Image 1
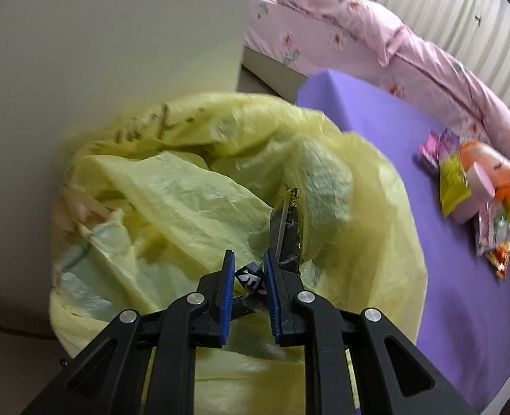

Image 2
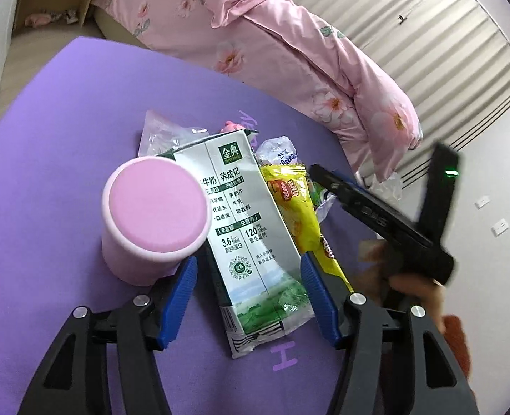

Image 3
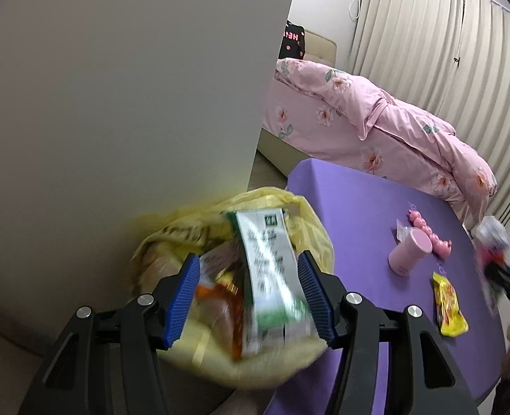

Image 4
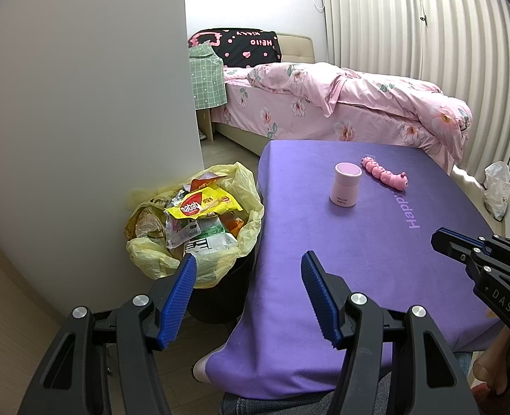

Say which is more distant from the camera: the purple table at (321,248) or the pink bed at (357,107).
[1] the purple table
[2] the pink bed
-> [2] the pink bed
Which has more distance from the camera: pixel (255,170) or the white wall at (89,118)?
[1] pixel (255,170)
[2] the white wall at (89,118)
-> [1] pixel (255,170)
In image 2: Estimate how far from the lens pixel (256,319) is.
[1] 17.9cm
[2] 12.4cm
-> [2] 12.4cm
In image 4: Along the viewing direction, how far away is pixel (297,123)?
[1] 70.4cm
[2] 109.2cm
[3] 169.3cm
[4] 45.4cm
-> [2] 109.2cm
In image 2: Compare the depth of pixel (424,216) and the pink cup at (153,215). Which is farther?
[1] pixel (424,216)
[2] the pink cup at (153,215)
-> [1] pixel (424,216)
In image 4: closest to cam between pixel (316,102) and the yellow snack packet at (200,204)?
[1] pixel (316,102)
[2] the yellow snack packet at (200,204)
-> [2] the yellow snack packet at (200,204)
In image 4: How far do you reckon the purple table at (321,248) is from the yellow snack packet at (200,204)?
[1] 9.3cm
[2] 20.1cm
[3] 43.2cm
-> [2] 20.1cm
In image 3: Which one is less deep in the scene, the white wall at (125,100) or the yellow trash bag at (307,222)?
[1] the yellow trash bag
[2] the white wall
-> [2] the white wall
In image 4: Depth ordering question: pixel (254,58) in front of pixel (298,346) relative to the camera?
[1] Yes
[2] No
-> [2] No
